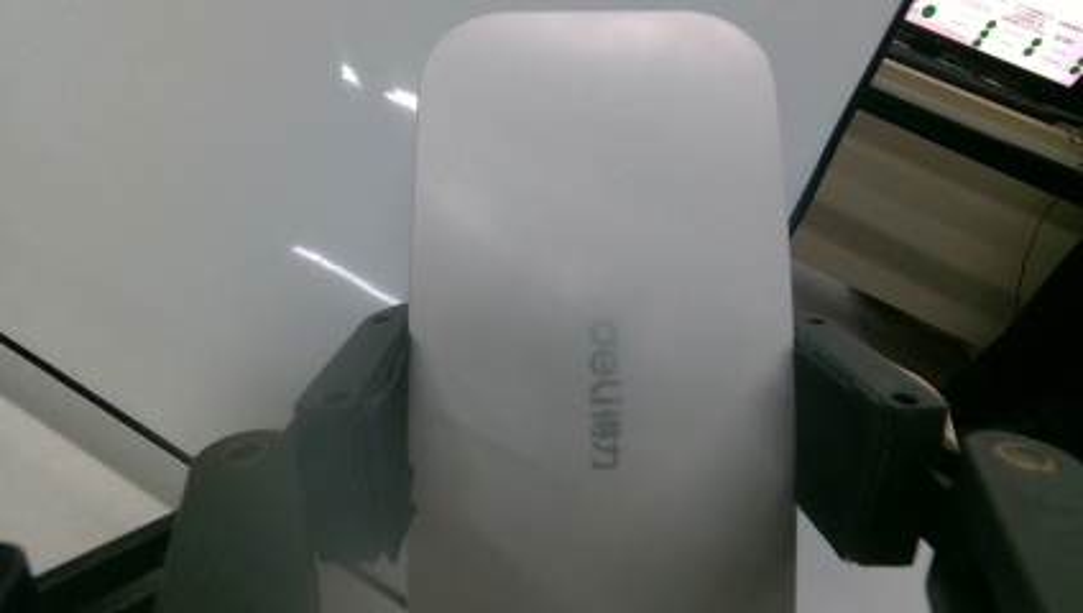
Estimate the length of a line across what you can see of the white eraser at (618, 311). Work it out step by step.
Physical size ≈ 5.9 cm
Endpoints: (409, 311), (790, 311)
Apparent size = 790 - 409 = 381 px
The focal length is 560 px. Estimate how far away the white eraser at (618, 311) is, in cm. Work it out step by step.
Depth = focal length × physical size / apparent size = 560 × 5.9 / 381 = 8.7 cm
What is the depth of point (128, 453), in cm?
20.1
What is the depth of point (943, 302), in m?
1.414
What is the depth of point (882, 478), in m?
0.069
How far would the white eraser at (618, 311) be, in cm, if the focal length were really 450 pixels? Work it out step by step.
Depth = focal length × physical size / apparent size = 450 × 5.9 / 381 = 7.0 cm
